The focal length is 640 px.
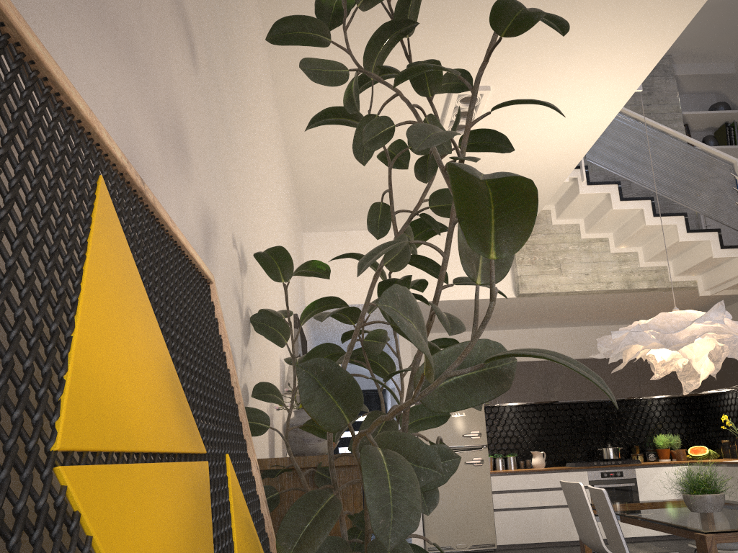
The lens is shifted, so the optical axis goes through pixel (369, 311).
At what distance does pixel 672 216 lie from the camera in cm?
598

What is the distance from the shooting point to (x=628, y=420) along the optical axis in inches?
333

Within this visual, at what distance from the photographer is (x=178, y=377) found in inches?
35.8

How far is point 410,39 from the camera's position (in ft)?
12.4

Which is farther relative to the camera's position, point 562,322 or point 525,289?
point 562,322

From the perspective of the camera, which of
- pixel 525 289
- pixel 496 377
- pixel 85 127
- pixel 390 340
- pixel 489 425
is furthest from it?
pixel 390 340

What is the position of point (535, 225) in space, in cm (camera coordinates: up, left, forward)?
(92, -178, 682)

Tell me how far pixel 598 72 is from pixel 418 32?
4.34 ft

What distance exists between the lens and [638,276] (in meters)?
6.73

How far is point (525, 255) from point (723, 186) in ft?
6.35

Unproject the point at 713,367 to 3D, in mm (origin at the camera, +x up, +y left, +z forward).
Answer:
(-357, -2194, 4069)

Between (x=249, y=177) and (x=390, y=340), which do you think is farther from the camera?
(x=390, y=340)

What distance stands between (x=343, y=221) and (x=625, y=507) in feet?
12.4

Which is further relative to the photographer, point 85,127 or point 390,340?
point 390,340

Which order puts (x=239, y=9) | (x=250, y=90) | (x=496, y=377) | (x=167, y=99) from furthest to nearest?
(x=250, y=90) > (x=239, y=9) > (x=167, y=99) > (x=496, y=377)

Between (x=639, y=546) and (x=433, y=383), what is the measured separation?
157 inches

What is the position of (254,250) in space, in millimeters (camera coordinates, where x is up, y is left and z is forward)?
(273, 508, 2837)

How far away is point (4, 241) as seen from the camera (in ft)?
2.33

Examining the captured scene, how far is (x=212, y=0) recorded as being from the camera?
2.07m

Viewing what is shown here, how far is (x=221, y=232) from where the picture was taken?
2.04 meters

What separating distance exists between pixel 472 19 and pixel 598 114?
1601 millimetres

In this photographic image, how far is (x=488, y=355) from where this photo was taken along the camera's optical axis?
1149 millimetres

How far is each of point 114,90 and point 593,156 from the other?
568cm
